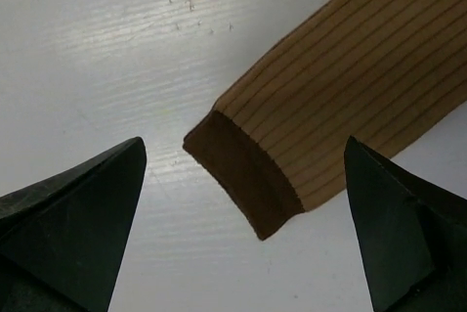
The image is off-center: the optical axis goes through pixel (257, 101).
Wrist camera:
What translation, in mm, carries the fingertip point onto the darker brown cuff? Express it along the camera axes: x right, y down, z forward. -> 2, 20, 48
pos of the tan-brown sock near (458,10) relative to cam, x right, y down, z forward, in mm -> 83, -38, 157
